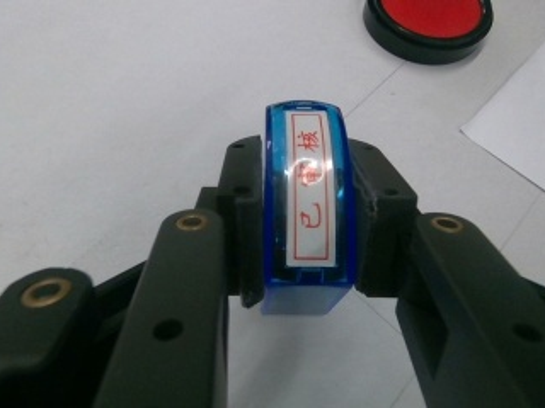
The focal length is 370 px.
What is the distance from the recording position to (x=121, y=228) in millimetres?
154

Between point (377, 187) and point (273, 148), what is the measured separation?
0.096 feet

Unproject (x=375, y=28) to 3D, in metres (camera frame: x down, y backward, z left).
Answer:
(-0.096, -0.199, -0.056)

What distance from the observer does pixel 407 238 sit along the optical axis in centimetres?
8.6

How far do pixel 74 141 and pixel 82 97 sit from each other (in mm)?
26

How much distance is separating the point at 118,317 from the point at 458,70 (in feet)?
0.668

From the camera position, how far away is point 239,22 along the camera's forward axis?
0.206 meters

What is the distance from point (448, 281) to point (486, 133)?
0.479 ft

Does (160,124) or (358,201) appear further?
(160,124)

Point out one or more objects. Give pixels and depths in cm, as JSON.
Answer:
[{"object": "stamp", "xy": [307, 208], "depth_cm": 9.4}]

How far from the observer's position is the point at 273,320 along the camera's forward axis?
14.1 cm

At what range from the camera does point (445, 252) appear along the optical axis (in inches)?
2.78

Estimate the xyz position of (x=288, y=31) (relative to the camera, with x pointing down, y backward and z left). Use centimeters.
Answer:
(-9.6, -20.5, -0.9)

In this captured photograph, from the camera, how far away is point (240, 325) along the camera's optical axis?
14.0 centimetres

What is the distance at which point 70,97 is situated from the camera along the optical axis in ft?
0.596

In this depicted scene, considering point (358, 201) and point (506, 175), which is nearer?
point (358, 201)

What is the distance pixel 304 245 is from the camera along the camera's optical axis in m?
0.094

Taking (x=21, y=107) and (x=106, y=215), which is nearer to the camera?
(x=106, y=215)
